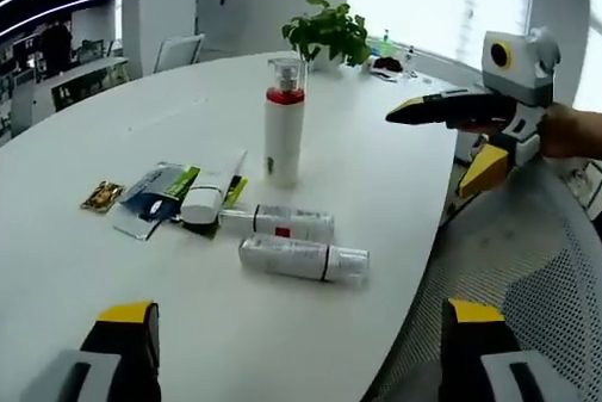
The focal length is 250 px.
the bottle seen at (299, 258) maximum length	123 millimeters
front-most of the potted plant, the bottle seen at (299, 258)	the bottle
